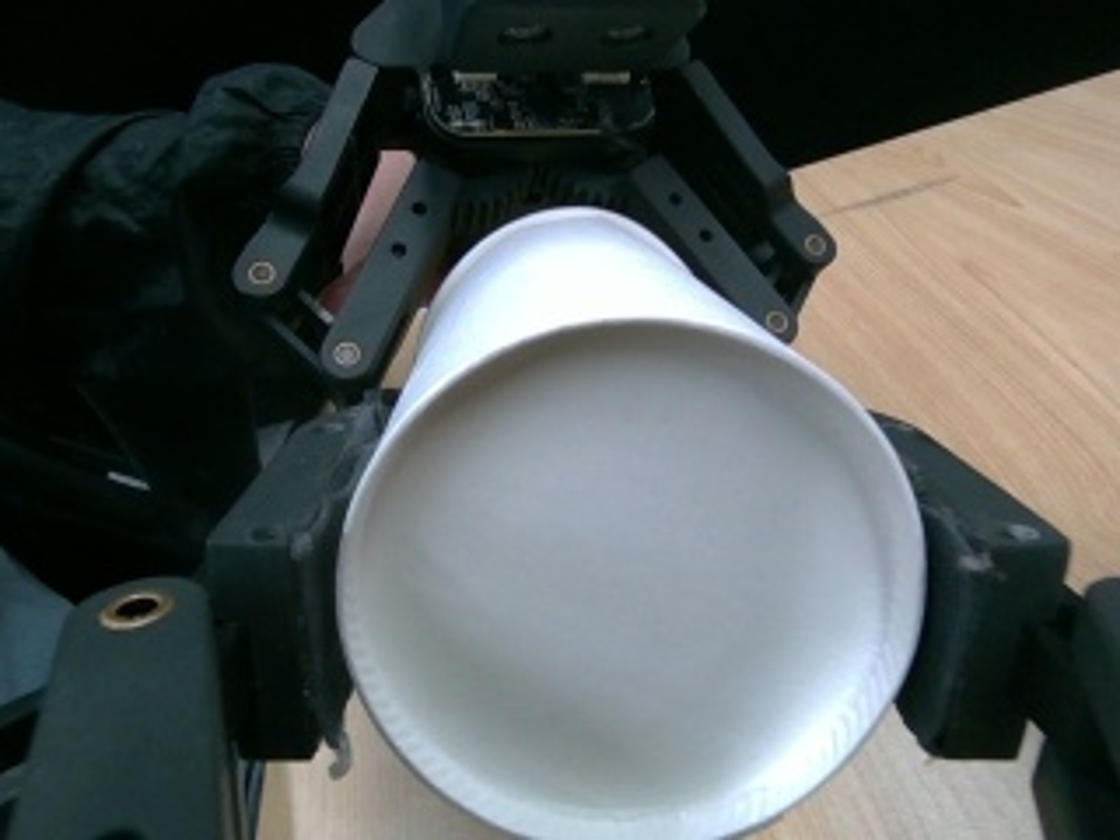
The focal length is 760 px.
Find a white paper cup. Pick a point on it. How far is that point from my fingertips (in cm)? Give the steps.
Where the fingertips would meet: at (597, 464), depth ≈ 11.2 cm
White paper cup: at (635, 558), depth ≈ 7.1 cm
Ahead = object depth - fingertip depth = 7.1 - 11.2 = -4.1 cm
Right of the fingertips ≈ 0.0 cm
Down from the fingertips ≈ 0.6 cm
Distance = √(ahead² + right² + down²) = √((-4.1)² + 0.0² + 0.6²) = 4.1 cm
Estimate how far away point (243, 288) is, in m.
0.149
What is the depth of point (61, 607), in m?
0.274
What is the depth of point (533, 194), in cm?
17.0
